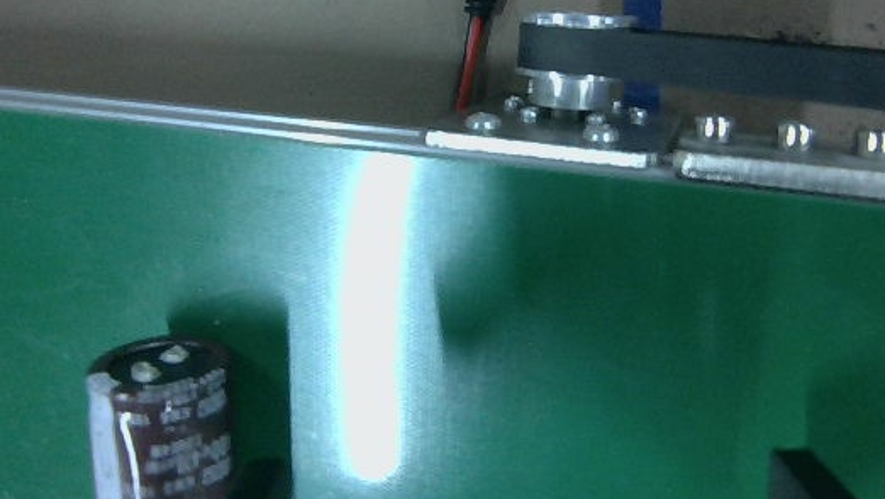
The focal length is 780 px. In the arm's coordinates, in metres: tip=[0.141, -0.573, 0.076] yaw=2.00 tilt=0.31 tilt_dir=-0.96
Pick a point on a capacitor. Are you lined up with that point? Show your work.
Capacitor: at (158, 391)
Going straight down, the gripper lands at: (534, 449)
Error right in the image ≈ -0.079 m
Error up in the image ≈ 0.013 m
Image right, in the arm's axes = (cos(yaw), sin(yaw)) = (cos(2.00), sin(2.00)) = (-0.416, 0.909)
Image up, in the arm's axes = (-sin(yaw), cos(yaw)) = (-0.909, -0.416)
Move = error right × image right + error up × image up = -0.079 × (-0.416, 0.909) + 0.013 × (-0.909, -0.416) = (0.021, -0.077) m
Goal = tip + move = (0.141, -0.573) + (0.021, -0.077) = (0.162, -0.650) m
Distance to move = √(0.021² + (-0.077)²) = 0.080 m
Lined up (within 0.02 m)? 0.080 ≥ 0.02, so no
